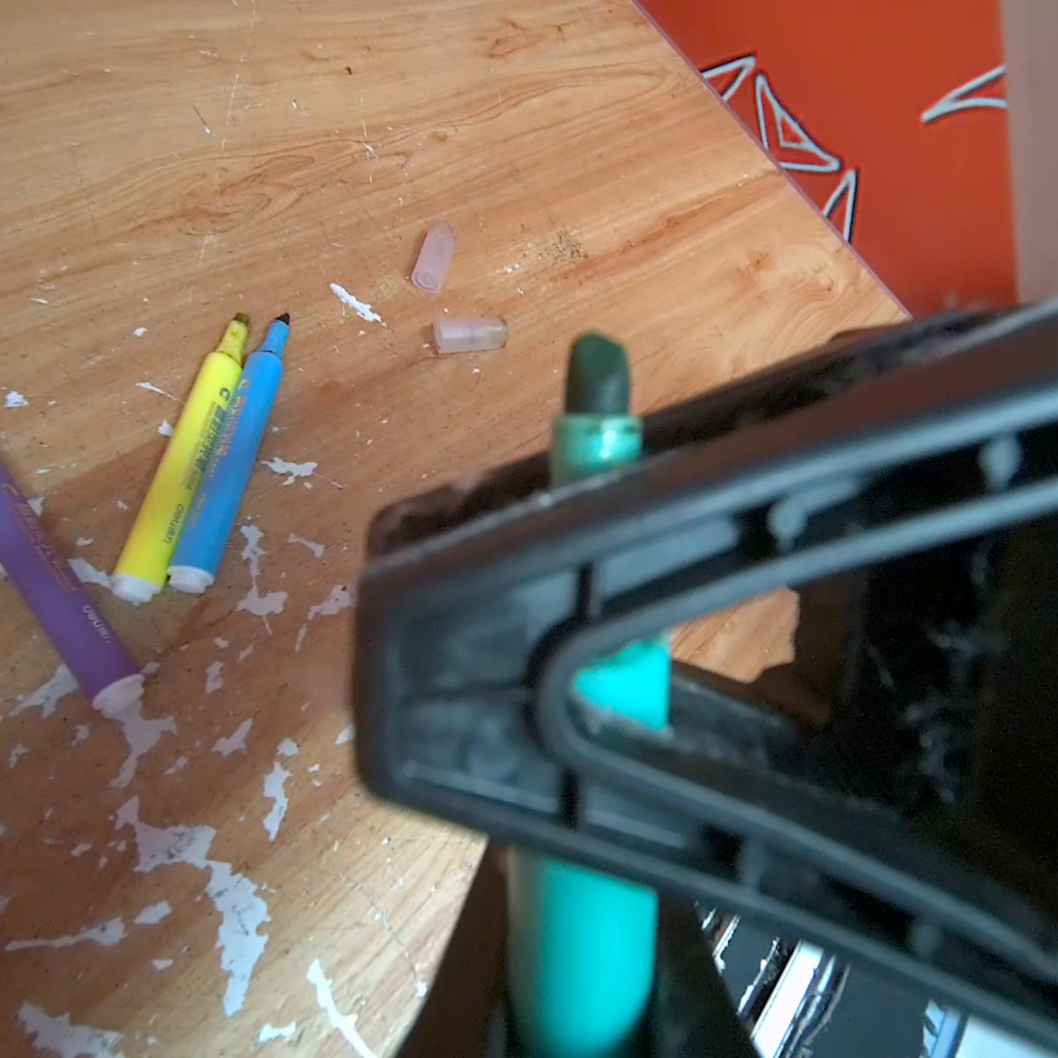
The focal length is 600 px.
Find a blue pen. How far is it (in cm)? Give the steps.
Pixel: (223, 487)
Opposite edges: (185, 591), (285, 314)
Apparent size = sqrt((285 - 185)^2 + (591 - 314)^2) = 294 px
Actual size: about 12.1 cm
Depth = focal length * actual size / apparent size = 600 * 12.1 / 294 = 24.7 cm
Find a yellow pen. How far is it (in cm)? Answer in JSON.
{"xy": [140, 570], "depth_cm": 21.0}
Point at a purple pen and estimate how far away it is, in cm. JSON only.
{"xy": [64, 607], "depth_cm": 19.8}
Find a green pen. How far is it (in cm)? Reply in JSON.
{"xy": [581, 916], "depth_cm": 5.4}
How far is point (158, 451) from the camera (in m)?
0.239
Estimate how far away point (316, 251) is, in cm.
29.9
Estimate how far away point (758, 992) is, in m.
0.247
